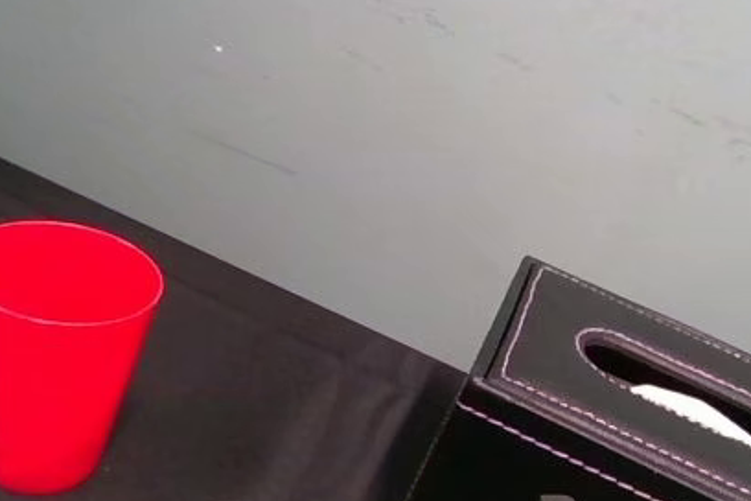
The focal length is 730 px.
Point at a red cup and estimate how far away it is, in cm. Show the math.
Pixel: (61, 297)
Edges: (53, 222), (79, 484)
Size in the image = sqrt((79 - 53)^2 + (484 - 222)^2) = 263 px
True size ≈ 9.4 cm
Distance from the camera = focal length * true size / size in the image = 730 * 9.4 / 263 = 26.1 cm
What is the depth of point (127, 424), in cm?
30.0
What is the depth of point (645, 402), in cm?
25.0
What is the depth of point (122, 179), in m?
0.78
